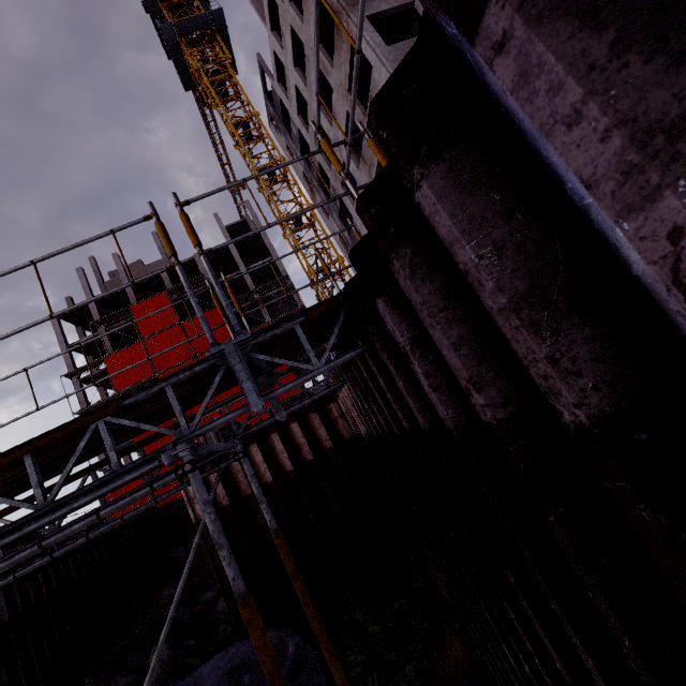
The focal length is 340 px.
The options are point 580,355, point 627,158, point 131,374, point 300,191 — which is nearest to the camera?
point 627,158

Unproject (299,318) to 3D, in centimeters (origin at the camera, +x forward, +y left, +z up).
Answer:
(264, 33, 19)

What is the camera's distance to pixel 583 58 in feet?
1.94

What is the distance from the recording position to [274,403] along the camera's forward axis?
385cm

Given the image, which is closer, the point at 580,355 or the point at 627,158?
the point at 627,158

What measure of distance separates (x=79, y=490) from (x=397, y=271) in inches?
96.8

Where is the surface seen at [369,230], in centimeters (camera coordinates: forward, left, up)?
(174, -13, 57)

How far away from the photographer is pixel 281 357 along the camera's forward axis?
11.9 ft

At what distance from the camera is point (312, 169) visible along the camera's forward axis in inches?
1275

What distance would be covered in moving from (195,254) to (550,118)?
43121 millimetres

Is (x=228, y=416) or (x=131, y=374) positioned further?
(x=131, y=374)

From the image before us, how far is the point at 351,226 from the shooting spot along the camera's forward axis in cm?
456

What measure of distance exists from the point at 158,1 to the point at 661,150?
4618cm

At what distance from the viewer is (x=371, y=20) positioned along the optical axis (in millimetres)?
17625

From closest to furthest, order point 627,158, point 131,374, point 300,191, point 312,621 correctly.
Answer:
point 627,158
point 312,621
point 300,191
point 131,374

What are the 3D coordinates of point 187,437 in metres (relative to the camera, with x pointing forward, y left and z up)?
(2.37, 1.08, -0.66)

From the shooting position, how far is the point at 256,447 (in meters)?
7.66

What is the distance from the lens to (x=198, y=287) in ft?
139

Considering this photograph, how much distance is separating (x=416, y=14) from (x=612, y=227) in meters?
25.2

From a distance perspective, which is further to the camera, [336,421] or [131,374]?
[131,374]

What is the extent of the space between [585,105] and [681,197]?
22 cm

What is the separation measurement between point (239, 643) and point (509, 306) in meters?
8.22

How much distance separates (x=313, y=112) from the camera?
85.3 feet
